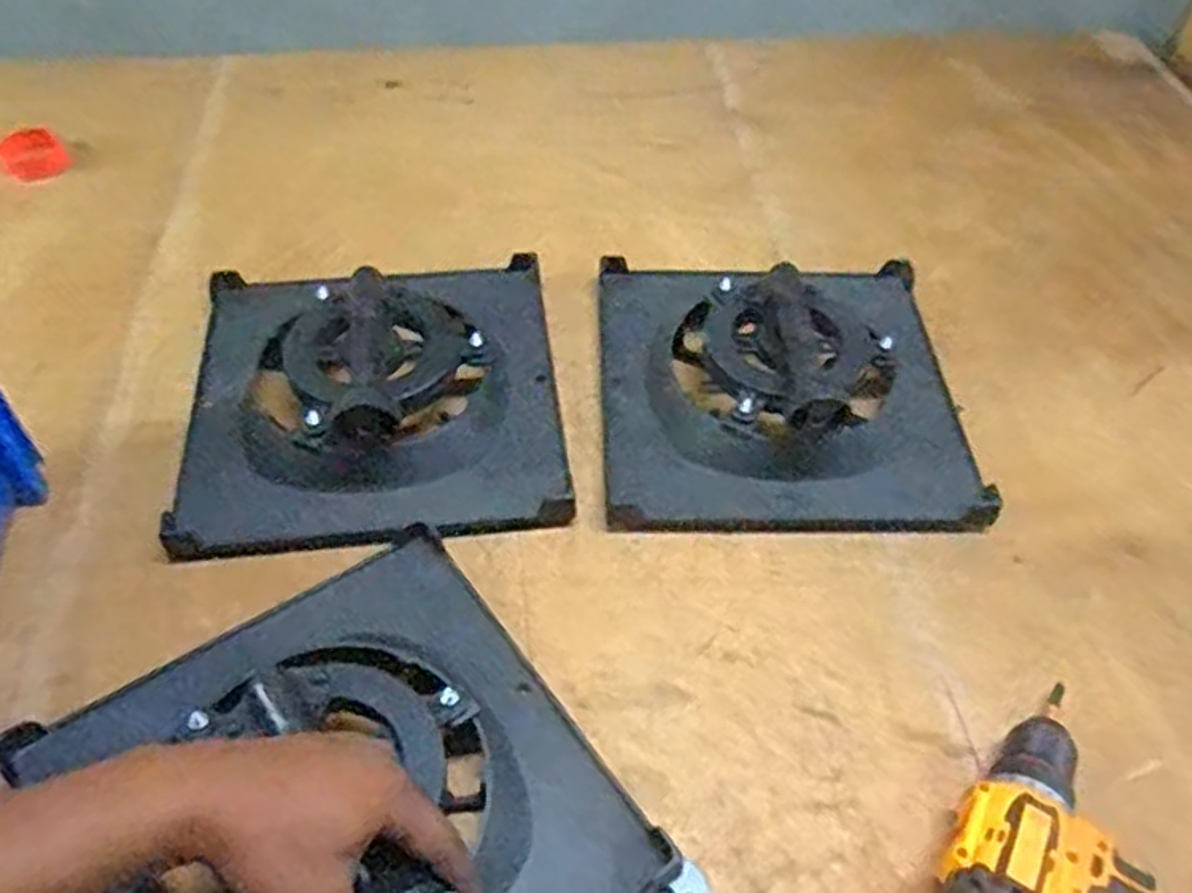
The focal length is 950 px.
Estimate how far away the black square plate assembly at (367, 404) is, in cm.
74.8
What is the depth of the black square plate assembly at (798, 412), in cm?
77.0
